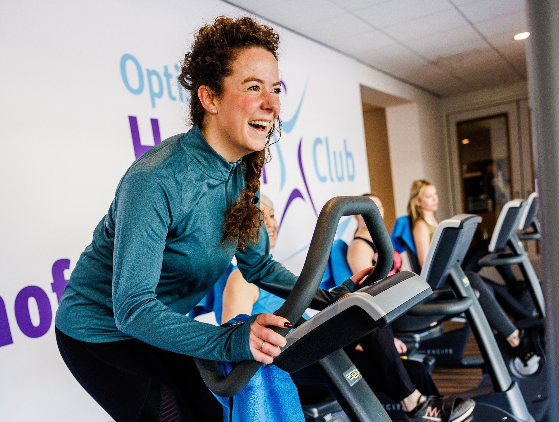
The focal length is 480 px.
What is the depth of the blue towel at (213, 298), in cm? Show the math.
Edges: (231, 264), (218, 324)
Real size ≈ 32.2 cm
Size in the image = √((231 − 218)² + (324 − 264)²) = 61 px
Depth = focal length × real size / size in the image = 480 × 32.2 / 61 = 253.4 cm
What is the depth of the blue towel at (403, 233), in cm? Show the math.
Edges: (406, 215), (415, 255)
Real size ≈ 32.0 cm
Size in the image = √((415 − 406)² + (255 − 215)²) = 41 px
Depth = focal length × real size / size in the image = 480 × 32.0 / 41 = 374.6 cm
